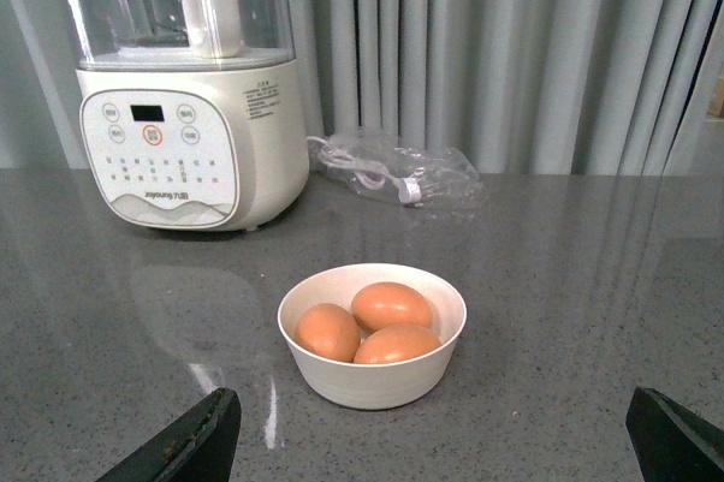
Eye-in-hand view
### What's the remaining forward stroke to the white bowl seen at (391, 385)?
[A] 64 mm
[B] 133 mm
B

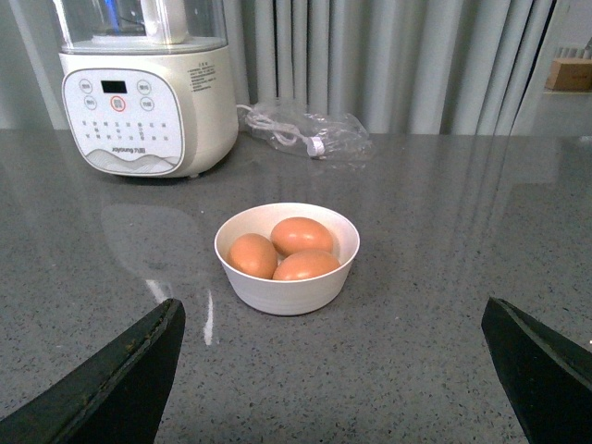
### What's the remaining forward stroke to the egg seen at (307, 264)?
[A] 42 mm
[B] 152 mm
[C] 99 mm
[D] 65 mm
B

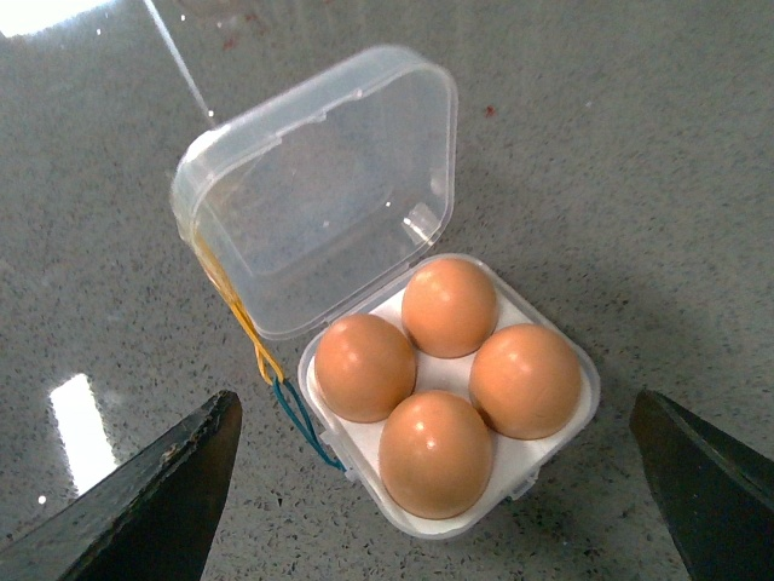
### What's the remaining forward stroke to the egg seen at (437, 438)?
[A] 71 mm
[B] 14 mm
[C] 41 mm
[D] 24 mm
C

